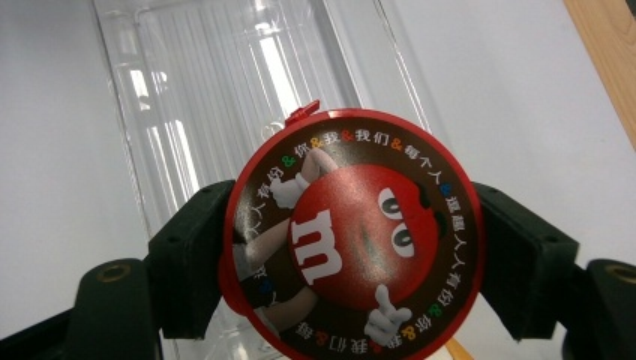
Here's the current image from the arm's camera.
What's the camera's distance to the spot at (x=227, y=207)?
8.1 cm
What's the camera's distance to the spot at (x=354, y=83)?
26.3 cm
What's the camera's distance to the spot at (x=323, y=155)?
8.3 cm
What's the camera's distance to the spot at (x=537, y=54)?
28.9 cm
